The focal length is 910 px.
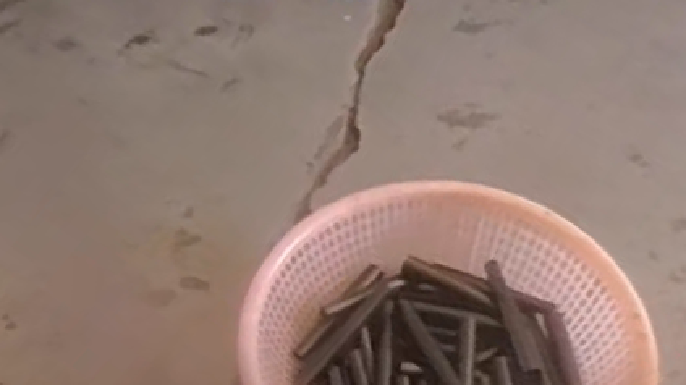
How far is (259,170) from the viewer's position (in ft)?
4.020

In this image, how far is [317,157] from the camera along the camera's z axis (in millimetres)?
1246

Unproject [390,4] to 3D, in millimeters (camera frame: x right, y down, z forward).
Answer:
(73, -293, 1446)

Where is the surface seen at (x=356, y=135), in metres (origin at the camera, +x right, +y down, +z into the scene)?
(0.018, -0.079, 1.273)

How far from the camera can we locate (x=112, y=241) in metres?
1.143

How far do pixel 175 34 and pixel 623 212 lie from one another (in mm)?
707

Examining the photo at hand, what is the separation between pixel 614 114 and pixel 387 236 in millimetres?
426

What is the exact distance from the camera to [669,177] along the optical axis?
1222 mm

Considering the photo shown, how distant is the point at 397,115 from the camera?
4.252 ft

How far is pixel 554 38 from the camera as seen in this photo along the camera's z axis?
1.391 metres

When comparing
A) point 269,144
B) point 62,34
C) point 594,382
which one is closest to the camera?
point 594,382

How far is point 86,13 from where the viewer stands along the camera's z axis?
4.716 ft

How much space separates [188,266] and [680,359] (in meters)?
0.579

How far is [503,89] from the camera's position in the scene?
1326mm

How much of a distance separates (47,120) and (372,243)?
52.8 cm

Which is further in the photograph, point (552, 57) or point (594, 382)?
point (552, 57)

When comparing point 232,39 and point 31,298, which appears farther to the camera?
point 232,39

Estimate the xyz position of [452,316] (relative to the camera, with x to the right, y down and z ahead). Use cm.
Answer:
(12.0, 13.7, 101.2)

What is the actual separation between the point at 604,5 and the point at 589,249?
56.3 centimetres

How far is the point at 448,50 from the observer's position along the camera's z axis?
4.561 ft

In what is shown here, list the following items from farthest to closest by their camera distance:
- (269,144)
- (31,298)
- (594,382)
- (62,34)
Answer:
(62,34) → (269,144) → (31,298) → (594,382)

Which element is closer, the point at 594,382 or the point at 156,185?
the point at 594,382
